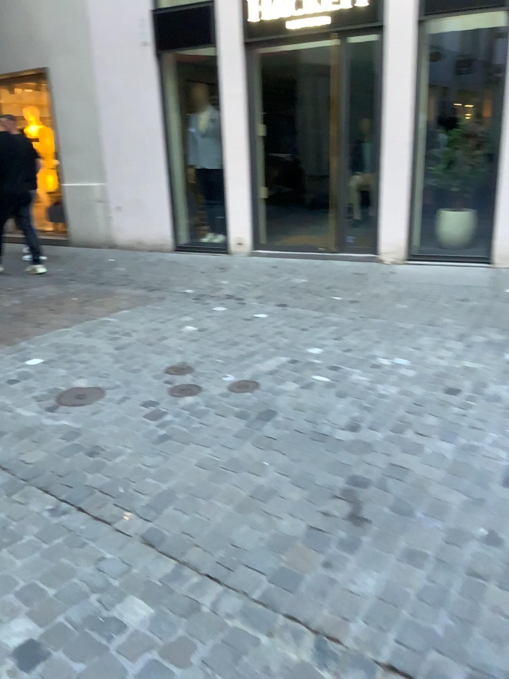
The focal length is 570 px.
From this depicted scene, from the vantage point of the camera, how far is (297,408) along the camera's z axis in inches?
112

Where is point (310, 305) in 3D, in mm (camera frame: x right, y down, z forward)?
(466, -221, 4641)

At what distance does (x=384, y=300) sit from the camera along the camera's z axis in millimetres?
4742

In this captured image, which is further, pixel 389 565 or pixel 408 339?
pixel 408 339

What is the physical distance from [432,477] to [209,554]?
935 mm

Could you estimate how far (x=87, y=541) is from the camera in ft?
6.46

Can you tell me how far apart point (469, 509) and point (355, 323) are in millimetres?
2203

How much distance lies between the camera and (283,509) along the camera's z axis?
211 centimetres

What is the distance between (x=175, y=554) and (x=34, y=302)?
3642 mm

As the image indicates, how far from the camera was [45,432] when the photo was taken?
8.95 feet

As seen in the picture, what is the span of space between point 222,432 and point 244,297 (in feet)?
7.96

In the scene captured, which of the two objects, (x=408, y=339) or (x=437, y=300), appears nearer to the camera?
(x=408, y=339)

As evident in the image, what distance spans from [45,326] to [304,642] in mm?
3397

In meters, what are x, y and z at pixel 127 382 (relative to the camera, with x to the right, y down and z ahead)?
(-0.72, 0.29, 3.25)

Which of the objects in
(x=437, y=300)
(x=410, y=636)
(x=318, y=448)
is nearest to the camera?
(x=410, y=636)

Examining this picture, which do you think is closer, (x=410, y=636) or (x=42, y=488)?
(x=410, y=636)

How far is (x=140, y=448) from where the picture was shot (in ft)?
8.36

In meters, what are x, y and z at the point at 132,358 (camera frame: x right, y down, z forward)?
(-0.77, 0.17, 3.61)

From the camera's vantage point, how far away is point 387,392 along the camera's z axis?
9.80 feet

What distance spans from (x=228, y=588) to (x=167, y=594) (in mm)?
187

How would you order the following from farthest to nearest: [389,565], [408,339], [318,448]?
[408,339]
[318,448]
[389,565]

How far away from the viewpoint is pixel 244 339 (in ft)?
12.6

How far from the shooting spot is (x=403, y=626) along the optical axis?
1579 millimetres
